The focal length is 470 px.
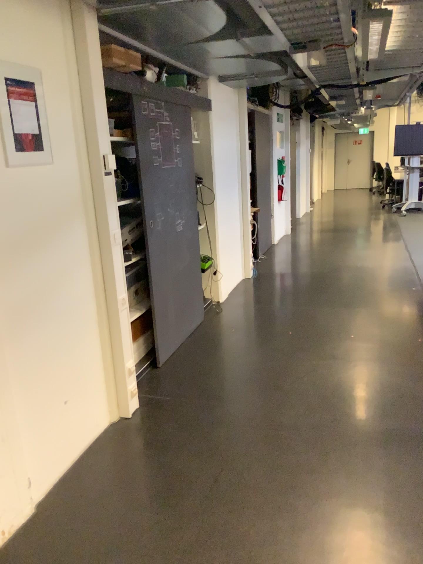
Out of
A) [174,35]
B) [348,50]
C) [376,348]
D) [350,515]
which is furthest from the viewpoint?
[376,348]

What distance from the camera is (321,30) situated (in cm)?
261

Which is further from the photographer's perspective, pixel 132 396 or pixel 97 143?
pixel 132 396

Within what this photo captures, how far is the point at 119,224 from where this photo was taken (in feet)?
11.0

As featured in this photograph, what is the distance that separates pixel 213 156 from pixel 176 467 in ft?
10.4

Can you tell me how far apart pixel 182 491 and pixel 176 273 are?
1930 millimetres

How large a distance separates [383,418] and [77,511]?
167 centimetres

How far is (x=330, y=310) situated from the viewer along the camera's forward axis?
14.6 feet

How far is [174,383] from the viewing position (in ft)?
10.5

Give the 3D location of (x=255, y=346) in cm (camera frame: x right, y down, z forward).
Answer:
(35, 52, 373)

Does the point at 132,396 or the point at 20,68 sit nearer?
the point at 20,68

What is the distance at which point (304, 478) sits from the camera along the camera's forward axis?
7.18 ft

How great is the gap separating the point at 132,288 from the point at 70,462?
4.23ft

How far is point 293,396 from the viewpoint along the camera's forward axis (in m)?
2.93

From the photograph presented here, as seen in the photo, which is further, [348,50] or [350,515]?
[348,50]

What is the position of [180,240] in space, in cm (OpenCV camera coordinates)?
(-26, -33, 387)

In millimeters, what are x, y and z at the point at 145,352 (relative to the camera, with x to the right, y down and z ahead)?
(-480, 517, 3348)

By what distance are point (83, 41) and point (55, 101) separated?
1.25ft

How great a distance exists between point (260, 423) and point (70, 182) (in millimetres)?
1659

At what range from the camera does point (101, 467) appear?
235cm

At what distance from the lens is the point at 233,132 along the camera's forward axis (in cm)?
497

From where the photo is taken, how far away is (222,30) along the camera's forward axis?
2.73 m

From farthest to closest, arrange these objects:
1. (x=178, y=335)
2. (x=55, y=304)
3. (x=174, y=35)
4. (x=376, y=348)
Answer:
1. (x=178, y=335)
2. (x=376, y=348)
3. (x=174, y=35)
4. (x=55, y=304)
